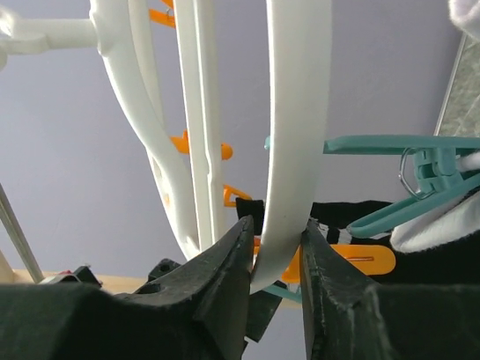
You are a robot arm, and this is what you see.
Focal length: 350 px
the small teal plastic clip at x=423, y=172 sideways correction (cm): 6.3 right
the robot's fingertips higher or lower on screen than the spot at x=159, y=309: higher
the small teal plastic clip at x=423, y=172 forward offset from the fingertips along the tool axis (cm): 1.9
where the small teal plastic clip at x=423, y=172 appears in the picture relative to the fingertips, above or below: above
